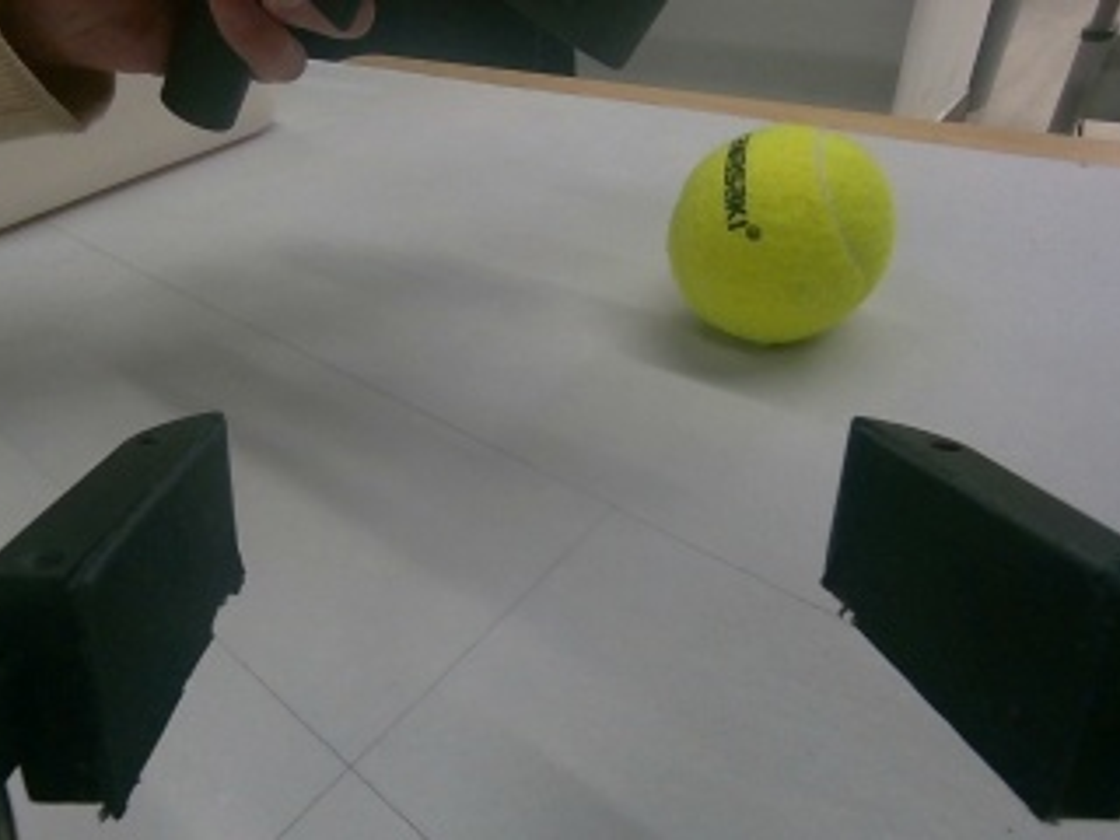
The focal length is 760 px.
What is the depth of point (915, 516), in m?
0.085
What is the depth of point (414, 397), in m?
0.250
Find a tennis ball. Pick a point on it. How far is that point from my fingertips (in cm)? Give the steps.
Where the fingertips would meet: pixel (520, 463), depth ~ 11.2 cm
Tennis ball: pixel (785, 215), depth ~ 21.2 cm
Forward = object depth - fingertip depth = 21.2 - 11.2 = 10.0 cm
Right of the fingertips ~ 8.2 cm
Down from the fingertips ~ -6.4 cm
Distance = sqrt(forward**2 + right**2 + down**2) = sqrt(10.0**2 + 8.2**2 + (-6.4)**2) = 14.4 cm
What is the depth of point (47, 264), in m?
0.361
